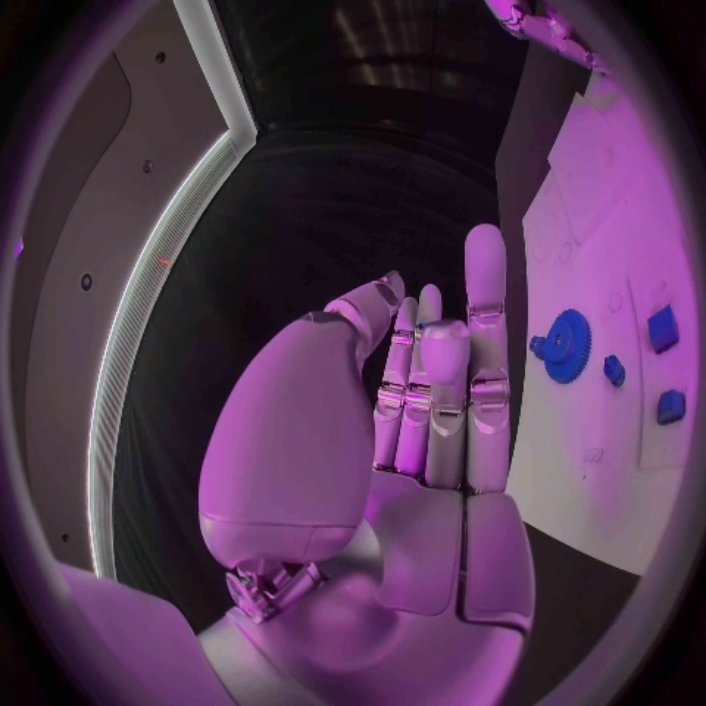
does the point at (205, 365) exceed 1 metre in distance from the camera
no

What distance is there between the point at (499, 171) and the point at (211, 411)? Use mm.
1144 millimetres

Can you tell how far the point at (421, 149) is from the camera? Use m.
0.744 metres

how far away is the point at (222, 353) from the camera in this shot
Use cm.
65.6 centimetres

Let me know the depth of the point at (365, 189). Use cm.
71.7 centimetres

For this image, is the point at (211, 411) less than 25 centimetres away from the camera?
no

